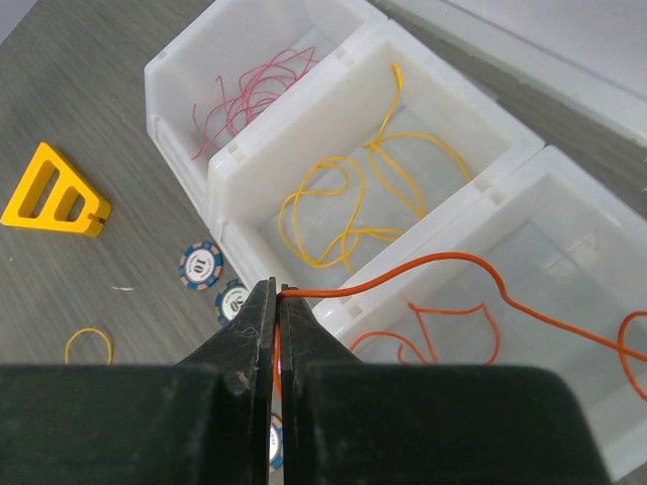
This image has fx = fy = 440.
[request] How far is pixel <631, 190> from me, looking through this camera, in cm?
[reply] approximately 27.6 centimetres
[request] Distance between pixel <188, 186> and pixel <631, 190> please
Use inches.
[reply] approximately 11.6 inches
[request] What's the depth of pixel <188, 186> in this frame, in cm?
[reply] approximately 33.3 centimetres
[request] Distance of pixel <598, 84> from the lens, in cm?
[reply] approximately 31.3 centimetres
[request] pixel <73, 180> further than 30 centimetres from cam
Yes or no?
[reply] yes
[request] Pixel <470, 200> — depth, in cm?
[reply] approximately 22.2 centimetres
